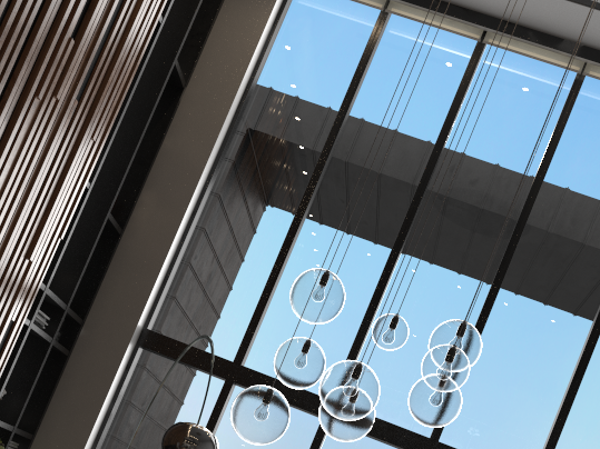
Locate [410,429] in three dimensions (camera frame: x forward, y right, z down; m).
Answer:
(7.77, 0.90, 1.63)

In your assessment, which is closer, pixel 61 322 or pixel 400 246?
pixel 61 322

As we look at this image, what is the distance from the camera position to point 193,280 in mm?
8330

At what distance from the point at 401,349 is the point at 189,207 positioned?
2111mm

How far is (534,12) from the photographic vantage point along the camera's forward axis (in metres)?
8.47

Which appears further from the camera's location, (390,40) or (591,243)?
(390,40)

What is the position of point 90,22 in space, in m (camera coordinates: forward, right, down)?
(6.14, -1.24, -1.16)

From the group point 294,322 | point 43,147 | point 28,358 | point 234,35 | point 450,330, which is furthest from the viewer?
point 234,35

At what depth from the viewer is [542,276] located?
26.7 feet

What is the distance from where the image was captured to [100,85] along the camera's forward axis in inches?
260

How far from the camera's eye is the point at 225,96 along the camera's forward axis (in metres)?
8.59

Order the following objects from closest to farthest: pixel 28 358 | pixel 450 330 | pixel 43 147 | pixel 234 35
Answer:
pixel 450 330 < pixel 43 147 < pixel 28 358 < pixel 234 35

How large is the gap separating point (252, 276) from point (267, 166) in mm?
970

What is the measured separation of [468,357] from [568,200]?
462 cm

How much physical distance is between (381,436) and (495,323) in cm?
132

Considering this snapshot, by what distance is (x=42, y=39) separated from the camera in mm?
5691

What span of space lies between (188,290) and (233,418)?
4615mm

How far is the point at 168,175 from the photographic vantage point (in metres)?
8.38

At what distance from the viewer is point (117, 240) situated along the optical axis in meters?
8.17

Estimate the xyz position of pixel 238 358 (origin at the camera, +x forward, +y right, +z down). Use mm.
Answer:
(7959, -497, 1075)

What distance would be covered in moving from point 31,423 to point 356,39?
14.0ft

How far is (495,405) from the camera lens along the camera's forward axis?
25.6 feet

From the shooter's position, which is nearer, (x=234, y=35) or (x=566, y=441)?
(x=566, y=441)
